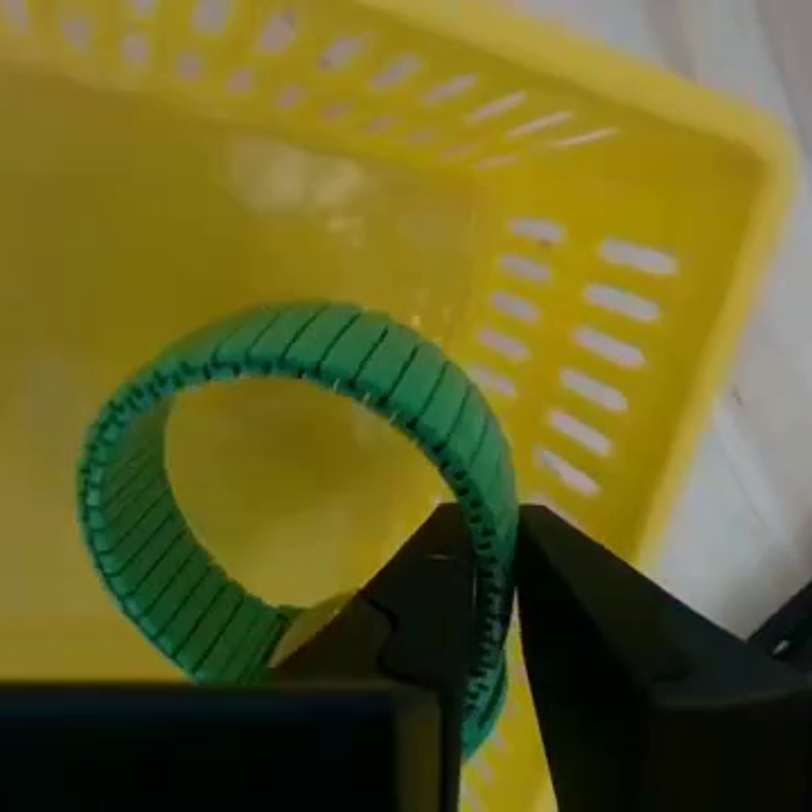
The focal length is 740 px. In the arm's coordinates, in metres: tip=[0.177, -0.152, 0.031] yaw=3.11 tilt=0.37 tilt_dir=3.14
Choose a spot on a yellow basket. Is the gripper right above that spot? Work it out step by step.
Yellow basket: at (673, 269)
Where the gripper would land: (403, 437)
Offset right in the picture ≈ 0.025 m
Offset up in the picture ≈ 0.039 m
Picture right, in the arm's axes = (cos(yaw), sin(yaw)) = (cos(3.11), sin(3.11)) = (-1.000, 0.032)
Picture up, in the arm's axes = (-sin(yaw), cos(yaw)) = (-0.032, -1.000)
Move = offset right · picture right + offset up · picture up = 0.025 · (-1.000, 0.032) + 0.039 · (-0.032, -1.000) = (-0.026, -0.038) m
New position = tip + move = (0.177, -0.152) + (-0.026, -0.038) = (0.151, -0.190) m
Distance to move = √((-0.026)² + (-0.038)²) = 0.046 m
Lined up (within 0.02 m)? 0.046 ≥ 0.02, so no
